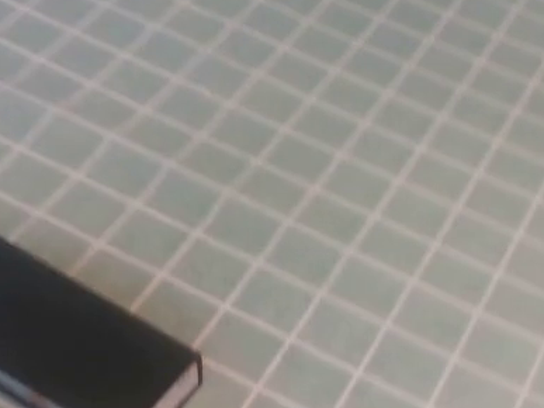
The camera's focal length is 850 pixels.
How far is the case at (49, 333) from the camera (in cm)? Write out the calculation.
Real size ≈ 7.3 cm
Endpoints: (11, 398), (79, 283)
Size in the image = √((79 - 11)² + (398 - 283)²) = 134 px
Distance = focal length × real size / size in the image = 850 × 7.3 / 134 = 46.3 cm
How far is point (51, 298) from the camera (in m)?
0.493
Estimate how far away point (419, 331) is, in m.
0.554
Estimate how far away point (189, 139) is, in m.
0.632
